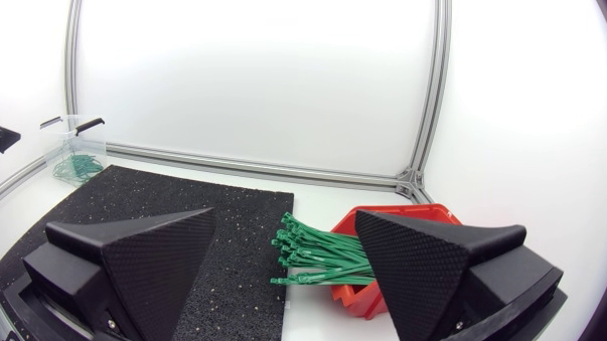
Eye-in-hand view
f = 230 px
Input: Depth ordering question: pixel (x=250, y=180) in front of pixel (x=243, y=253) relative to the camera? Write 1 for yes and 0 for no.
Output: 0
Input: Please tell me whether pixel (x=146, y=37) or pixel (x=449, y=0) is farther from the camera.
Output: Pixel (x=146, y=37)
Input: Give me the depth of pixel (x=210, y=195). Report lengths in millimeters.
Output: Approximately 519mm
